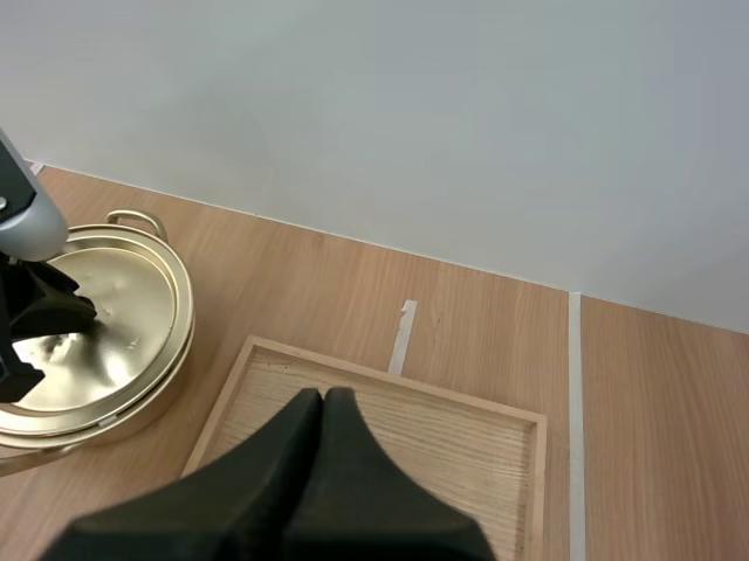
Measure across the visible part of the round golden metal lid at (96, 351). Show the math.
Actual size: about 16.6 cm
Endpoints: (62, 432), (147, 234)
Size in pixels = sqrt((147 - 62)^2 + (432 - 234)^2) = 215 px
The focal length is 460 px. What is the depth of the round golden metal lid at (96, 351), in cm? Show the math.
Distance from the camera = focal length * actual size / size in pixels = 460 * 16.6 / 215 = 35.5 cm
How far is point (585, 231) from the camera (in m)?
0.404
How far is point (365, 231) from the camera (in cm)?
47.8
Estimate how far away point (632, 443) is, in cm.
38.7
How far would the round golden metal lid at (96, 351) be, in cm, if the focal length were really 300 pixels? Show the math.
Distance from the camera = focal length * actual size / size in pixels = 300 * 16.6 / 215 = 23.2 cm
